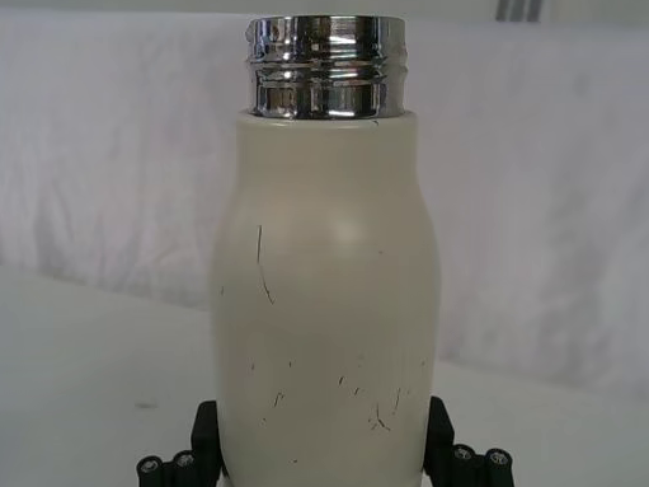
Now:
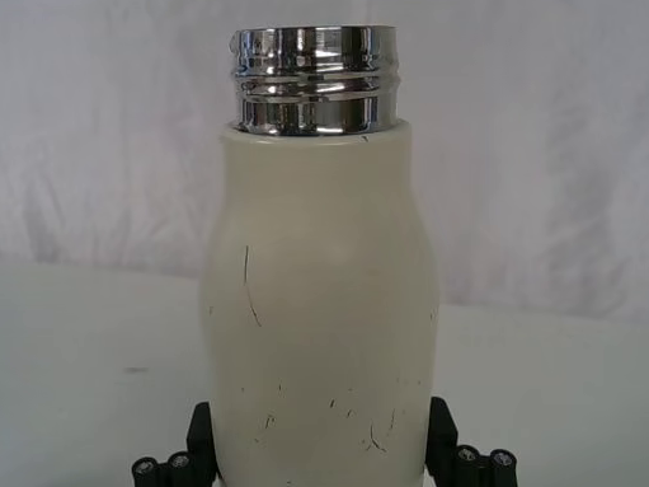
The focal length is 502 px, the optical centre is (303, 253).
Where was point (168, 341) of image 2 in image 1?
[174, 378]
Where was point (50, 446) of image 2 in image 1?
[60, 483]
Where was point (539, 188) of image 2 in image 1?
[537, 260]
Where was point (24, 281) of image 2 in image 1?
[32, 297]
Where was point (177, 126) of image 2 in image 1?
[196, 161]
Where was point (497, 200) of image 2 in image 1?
[497, 266]
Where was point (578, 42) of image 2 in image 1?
[587, 132]
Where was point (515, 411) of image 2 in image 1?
hidden
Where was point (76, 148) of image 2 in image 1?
[94, 169]
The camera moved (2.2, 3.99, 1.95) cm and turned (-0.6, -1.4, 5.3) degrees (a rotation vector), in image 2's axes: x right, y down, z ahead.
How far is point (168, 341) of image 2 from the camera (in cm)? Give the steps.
In image 1: (174, 378)
Lens distortion: small
With the camera's turn undone = (174, 378) rotated by (0.6, 1.4, -5.3) degrees = (199, 382)
Shift in y = 382 - 341 = 41 px
Pixels from centre = 382 - 253 = 129 px
Depth = (focal length * move down - pixels from centre * move ahead) / shift = (502 * 3.99 - 129 * 1.95) / 41 = (2002.98 - 251.55) / 41 = 1751.43 / 41 = 42.7 cm
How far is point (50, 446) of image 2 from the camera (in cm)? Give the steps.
In image 1: (60, 483)
Lens distortion: small
With the camera's turn undone = (60, 483) rotated by (0.6, 1.4, -5.3) degrees = (98, 495)
Shift in y = 495 - 446 = 49 px
Pixels from centre = 495 - 253 = 242 px
Depth = (focal length * move down - pixels from centre * move ahead) / shift = (502 * 3.99 - 242 * 1.95) / 49 = (2002.98 - 471.9) / 49 = 1531.08 / 49 = 31.2 cm
